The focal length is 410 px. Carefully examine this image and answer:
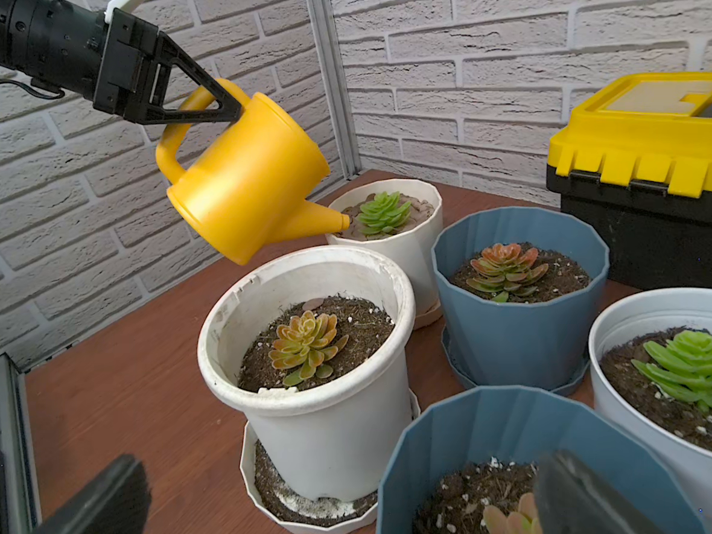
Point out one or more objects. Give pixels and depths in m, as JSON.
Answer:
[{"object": "green succulent", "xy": [381, 212], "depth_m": 0.454}, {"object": "spout", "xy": [330, 219], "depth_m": 0.391}]

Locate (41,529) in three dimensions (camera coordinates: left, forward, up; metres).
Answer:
(0.053, 0.068, -0.041)

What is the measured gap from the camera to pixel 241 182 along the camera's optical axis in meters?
0.324

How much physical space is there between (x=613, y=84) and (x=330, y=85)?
594 mm

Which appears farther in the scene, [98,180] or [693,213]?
[98,180]

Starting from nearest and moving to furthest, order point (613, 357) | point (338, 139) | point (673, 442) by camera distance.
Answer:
point (673, 442), point (613, 357), point (338, 139)

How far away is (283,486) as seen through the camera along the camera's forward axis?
1.179ft

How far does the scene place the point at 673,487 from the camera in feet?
0.618

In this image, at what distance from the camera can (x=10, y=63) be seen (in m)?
0.280

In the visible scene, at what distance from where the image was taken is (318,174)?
34.9 centimetres

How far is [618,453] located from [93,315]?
2.526 ft

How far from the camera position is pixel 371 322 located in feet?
1.175

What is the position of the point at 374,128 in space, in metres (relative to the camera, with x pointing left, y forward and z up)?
(-0.038, 0.894, 0.289)

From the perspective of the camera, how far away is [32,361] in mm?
658

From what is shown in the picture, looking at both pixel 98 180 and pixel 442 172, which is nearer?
pixel 98 180

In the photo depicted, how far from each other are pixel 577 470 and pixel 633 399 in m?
0.210

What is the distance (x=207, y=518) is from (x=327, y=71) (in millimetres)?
804

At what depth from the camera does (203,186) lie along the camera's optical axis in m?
0.325
